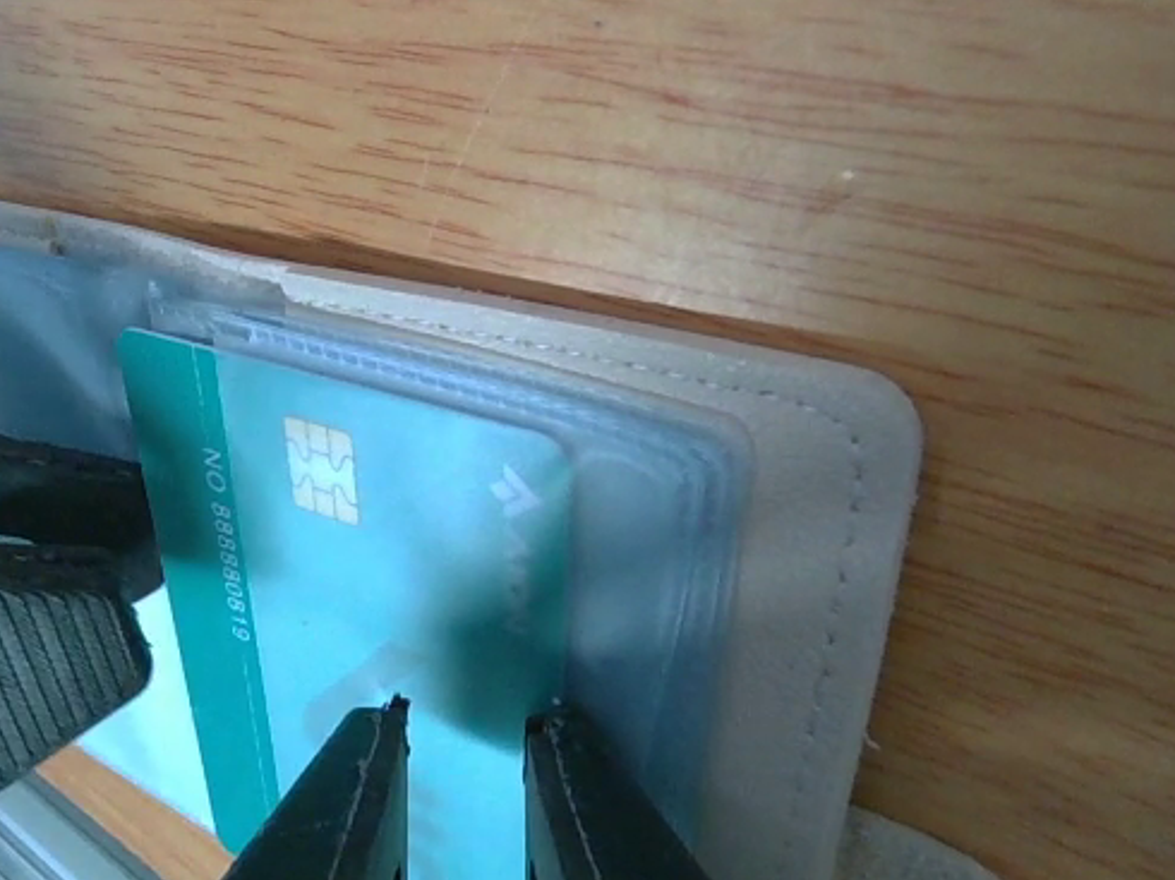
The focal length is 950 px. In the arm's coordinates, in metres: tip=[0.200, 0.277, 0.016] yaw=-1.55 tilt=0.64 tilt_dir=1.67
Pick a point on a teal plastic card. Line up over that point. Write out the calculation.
Teal plastic card: pixel (363, 543)
Where the gripper would land: (481, 740)
Offset right in the image ≈ -0.014 m
Offset up in the image ≈ 0.019 m
Image right, in the arm's axes = (cos(yaw), sin(yaw)) = (cos(-1.55), sin(-1.55)) = (0.021, -1.000)
Image up, in the arm's axes = (-sin(yaw), cos(yaw)) = (1.000, 0.021)
Move = offset right × image right + offset up × image up = -0.014 × (0.021, -1.000) + 0.019 × (1.000, 0.021) = (0.019, 0.014) m
New position = tip + move = (0.200, 0.277) + (0.019, 0.014) = (0.219, 0.291) m
Length of the move = √(0.019² + 0.014²) = 0.024 m
Already lined up (within 0.02 m)? 0.024 ≥ 0.02, so no
